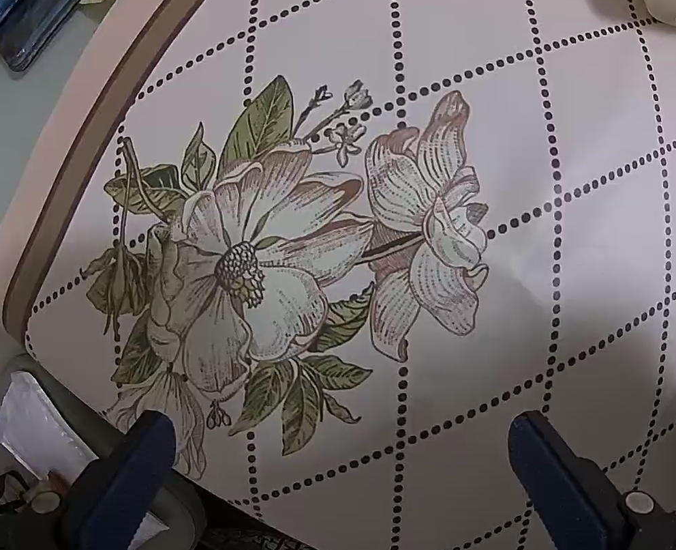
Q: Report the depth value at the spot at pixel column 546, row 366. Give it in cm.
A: 13.8
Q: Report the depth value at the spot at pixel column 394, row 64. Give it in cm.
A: 13.9
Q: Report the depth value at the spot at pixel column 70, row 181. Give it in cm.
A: 15.2
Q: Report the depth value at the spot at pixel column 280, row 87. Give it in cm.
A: 14.3
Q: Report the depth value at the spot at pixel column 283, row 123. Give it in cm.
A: 14.3
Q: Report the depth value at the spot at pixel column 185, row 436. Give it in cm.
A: 14.9
